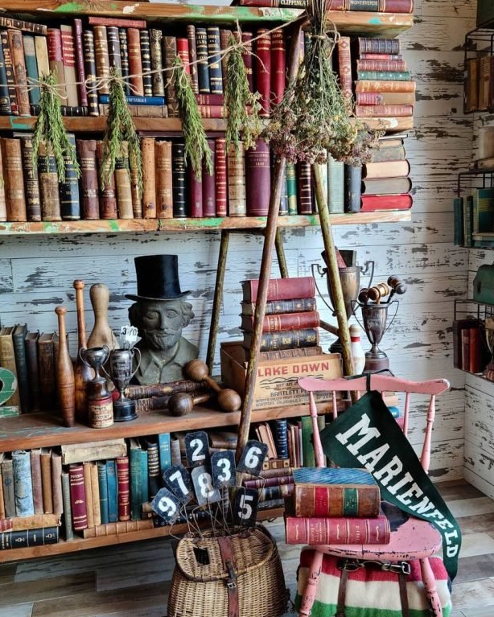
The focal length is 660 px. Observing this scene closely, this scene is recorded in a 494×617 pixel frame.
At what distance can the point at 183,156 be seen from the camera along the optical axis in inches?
86.9

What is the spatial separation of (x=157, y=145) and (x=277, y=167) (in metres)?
0.43

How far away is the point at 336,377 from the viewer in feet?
7.68

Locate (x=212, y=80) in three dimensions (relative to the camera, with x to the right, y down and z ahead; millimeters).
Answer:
(-112, -751, 2201)

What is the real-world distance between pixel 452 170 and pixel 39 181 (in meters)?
1.79

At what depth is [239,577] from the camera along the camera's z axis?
1.86m

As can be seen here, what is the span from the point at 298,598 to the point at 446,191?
190 cm

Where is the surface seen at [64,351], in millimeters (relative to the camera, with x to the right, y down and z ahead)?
(-604, 145, 2191)

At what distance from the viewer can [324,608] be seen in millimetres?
1782

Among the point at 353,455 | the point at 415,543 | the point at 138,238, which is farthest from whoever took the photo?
the point at 138,238

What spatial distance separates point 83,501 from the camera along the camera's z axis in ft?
7.11

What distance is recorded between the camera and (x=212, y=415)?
2.25m

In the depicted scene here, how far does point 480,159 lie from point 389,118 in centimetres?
51

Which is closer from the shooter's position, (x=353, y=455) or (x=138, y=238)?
(x=353, y=455)

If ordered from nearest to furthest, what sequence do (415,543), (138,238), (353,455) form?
1. (415,543)
2. (353,455)
3. (138,238)

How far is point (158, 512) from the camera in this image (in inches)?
73.8

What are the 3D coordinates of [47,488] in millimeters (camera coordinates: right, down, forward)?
(-654, 590, 2146)

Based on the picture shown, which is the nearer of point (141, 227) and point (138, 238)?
point (141, 227)

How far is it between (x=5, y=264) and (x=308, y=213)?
1.18m

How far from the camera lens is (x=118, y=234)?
2.64m

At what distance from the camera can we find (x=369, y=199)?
2384 mm

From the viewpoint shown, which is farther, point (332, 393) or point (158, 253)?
point (158, 253)

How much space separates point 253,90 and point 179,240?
0.70 metres
